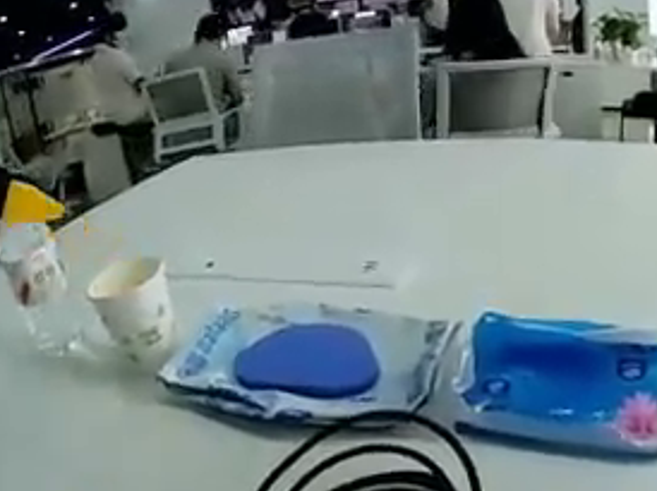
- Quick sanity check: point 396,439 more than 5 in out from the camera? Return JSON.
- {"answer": true}
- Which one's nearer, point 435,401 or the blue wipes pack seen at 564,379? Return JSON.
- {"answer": "blue wipes pack seen at 564,379"}
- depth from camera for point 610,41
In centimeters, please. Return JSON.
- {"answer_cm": 282.2}
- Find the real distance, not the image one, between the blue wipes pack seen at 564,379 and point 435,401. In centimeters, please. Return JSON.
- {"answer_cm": 9.1}
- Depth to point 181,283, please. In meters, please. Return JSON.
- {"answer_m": 0.589}
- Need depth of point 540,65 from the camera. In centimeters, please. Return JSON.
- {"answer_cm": 161.9}
